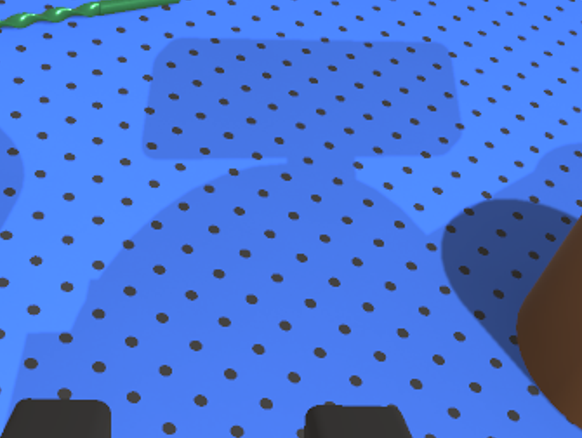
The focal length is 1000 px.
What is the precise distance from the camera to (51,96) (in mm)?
234

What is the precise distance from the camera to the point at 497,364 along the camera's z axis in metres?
0.21

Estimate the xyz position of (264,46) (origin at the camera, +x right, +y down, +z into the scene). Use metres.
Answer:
(-0.007, -0.047, 0.270)

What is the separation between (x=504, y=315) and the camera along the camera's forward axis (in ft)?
0.73

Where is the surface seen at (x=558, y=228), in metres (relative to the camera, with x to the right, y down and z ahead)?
(0.064, 0.002, 0.247)

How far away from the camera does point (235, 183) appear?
22.9 cm

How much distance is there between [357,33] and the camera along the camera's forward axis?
0.28m

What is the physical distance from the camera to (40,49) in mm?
245

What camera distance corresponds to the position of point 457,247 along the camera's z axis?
23.3 centimetres

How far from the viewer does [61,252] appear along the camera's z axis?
20.1 cm

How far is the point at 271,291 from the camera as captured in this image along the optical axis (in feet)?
0.69
